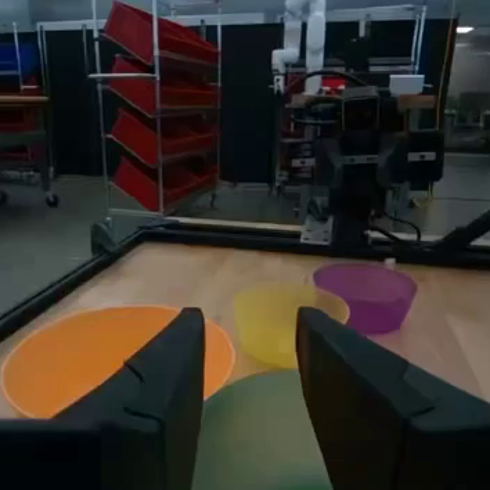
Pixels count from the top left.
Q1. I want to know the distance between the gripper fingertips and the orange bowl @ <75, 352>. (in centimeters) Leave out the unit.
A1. 32.0

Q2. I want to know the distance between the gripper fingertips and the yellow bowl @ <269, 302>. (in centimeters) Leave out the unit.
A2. 41.2

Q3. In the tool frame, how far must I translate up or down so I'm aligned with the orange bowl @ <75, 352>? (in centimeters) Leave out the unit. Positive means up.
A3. -16.2

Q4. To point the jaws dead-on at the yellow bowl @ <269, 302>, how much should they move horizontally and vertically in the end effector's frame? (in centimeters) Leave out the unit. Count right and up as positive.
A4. [5.0, -17.6]

